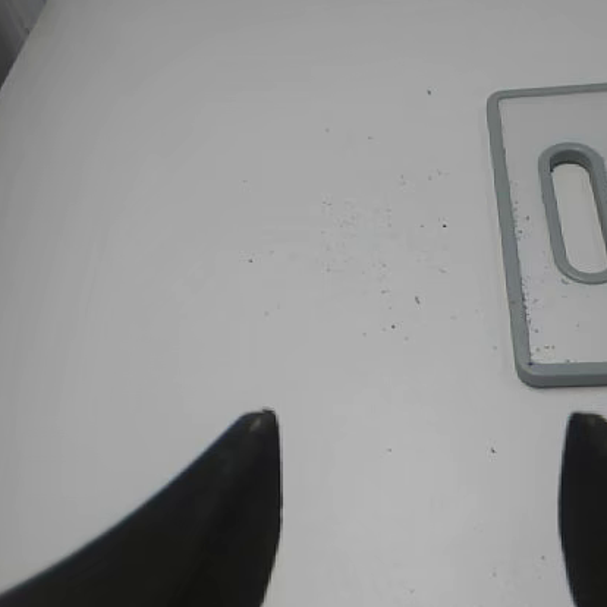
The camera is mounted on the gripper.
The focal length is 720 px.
For alignment with the board at <521, 239>, the direction of travel is right.
The gripper's remaining advance to be level with the board at <521, 239> is 30.4 cm.
